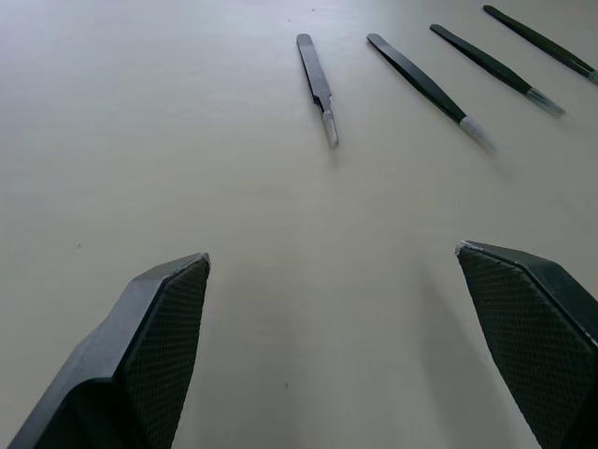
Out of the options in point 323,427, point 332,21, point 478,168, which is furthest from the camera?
point 332,21

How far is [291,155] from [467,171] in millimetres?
74

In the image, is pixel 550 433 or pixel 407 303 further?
pixel 407 303

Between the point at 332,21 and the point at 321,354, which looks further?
the point at 332,21

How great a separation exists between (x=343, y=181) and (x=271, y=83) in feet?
0.241

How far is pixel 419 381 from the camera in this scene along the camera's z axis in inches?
3.85

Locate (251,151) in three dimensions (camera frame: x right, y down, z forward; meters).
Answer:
(-0.020, -0.029, 0.152)

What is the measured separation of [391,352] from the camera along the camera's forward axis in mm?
103

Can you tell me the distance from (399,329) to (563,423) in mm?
47

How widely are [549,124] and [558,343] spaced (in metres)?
0.156

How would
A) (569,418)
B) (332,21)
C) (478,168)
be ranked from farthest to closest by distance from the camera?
(332,21), (478,168), (569,418)

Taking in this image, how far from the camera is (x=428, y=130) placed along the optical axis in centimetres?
16.9

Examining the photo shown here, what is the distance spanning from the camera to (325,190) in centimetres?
14.0

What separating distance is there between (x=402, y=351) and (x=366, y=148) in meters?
0.087

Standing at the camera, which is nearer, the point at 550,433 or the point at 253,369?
the point at 550,433

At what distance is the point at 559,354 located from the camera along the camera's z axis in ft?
0.204

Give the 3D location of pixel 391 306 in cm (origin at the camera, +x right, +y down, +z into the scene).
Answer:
(2.8, 2.6, 11.0)

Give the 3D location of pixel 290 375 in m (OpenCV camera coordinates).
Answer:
(-0.003, 0.041, 0.097)

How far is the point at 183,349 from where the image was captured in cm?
7.8

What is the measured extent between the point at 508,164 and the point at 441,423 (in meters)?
0.114

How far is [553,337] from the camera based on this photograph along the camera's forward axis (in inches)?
2.50

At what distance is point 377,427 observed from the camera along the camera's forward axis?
0.301 feet

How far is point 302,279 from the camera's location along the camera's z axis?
115 mm
